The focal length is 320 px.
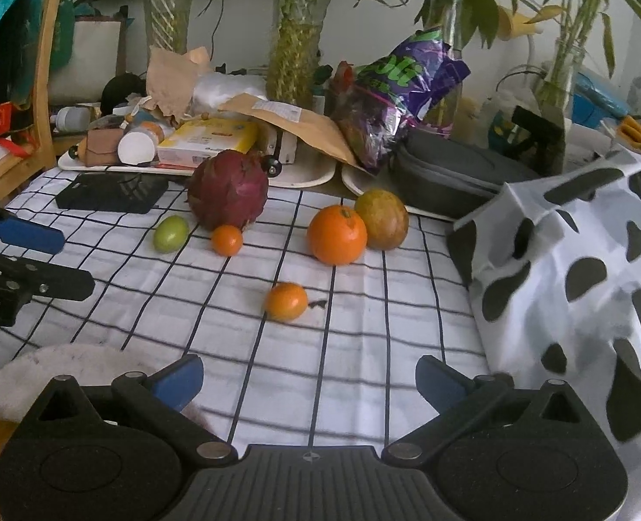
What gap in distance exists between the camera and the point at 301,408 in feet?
0.609

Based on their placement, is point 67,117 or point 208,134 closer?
point 208,134

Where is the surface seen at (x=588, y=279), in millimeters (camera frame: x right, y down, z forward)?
(234, 12, 212)

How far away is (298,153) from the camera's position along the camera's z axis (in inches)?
17.39

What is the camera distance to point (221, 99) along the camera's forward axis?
0.425 metres

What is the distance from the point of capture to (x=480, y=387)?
8.1 cm

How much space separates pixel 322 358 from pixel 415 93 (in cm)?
33.3

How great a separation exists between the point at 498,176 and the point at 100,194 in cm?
45.7

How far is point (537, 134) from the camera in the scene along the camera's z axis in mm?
385

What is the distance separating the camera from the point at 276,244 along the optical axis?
0.301m

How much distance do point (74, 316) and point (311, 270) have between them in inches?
8.16

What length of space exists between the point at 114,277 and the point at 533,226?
375mm

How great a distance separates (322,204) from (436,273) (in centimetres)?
14.5

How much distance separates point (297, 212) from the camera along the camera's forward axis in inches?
13.53

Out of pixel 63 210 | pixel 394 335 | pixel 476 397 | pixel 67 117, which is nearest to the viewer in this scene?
pixel 476 397

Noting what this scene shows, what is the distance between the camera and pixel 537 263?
228mm

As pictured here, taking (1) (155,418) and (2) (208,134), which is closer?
(1) (155,418)

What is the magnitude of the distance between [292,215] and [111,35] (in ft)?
3.039

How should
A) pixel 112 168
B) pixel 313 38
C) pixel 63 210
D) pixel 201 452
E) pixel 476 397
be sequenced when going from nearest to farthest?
pixel 201 452 < pixel 476 397 < pixel 63 210 < pixel 112 168 < pixel 313 38

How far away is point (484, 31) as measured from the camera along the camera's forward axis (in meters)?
0.365

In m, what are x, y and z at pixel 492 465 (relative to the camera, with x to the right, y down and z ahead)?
(0.033, 0.038, 0.046)

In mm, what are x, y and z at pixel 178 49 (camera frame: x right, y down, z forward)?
(-236, -363, 429)
